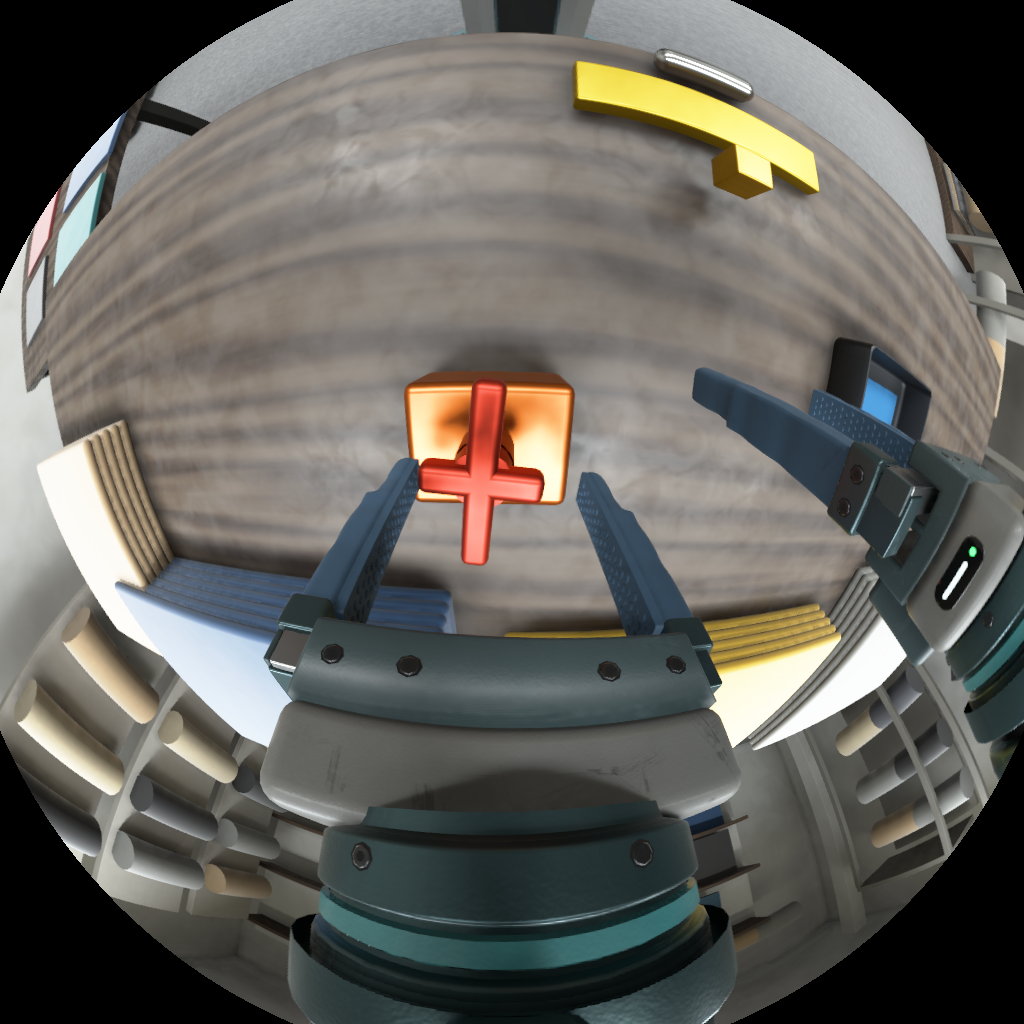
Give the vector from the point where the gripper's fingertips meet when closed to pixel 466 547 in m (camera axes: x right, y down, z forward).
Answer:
(-0.016, 0.033, -0.009)

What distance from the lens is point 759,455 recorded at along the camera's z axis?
0.244m

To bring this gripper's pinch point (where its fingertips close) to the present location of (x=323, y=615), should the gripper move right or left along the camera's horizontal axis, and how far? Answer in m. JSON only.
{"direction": "left", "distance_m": 0.039}

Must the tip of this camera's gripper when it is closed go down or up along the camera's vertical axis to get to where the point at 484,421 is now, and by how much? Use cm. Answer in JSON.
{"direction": "up", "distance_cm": 1.9}

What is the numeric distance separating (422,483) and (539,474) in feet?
0.167

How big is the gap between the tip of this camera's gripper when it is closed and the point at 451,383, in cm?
5.8

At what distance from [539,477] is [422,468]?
5.0cm

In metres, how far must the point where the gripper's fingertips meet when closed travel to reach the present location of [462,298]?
0.131

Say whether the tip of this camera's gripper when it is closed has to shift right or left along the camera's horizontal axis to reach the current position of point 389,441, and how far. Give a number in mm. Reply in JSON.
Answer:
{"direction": "left", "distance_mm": 88}

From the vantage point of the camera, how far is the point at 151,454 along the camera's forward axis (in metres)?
0.234

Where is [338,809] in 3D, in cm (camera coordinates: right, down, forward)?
(-2.4, 4.1, 2.9)

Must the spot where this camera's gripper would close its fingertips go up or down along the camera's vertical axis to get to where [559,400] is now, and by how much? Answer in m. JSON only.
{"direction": "up", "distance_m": 0.043}

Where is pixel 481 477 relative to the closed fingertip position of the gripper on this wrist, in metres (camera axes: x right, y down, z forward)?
(-0.007, 0.002, -0.028)

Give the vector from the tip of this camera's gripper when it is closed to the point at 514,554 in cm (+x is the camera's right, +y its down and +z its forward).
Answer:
(0.8, 5.4, 12.9)

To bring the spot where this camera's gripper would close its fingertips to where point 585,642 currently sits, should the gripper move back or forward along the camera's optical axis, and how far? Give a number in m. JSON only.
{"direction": "back", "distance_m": 0.105}

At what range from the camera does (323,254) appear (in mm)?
166

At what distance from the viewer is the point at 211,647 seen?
0.255 meters

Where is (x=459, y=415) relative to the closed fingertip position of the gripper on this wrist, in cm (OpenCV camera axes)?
(-2.2, -3.6, 0.7)

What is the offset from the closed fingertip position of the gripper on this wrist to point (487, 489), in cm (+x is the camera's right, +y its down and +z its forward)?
(-0.4, 0.7, -2.5)

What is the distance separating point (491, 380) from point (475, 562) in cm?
8.6
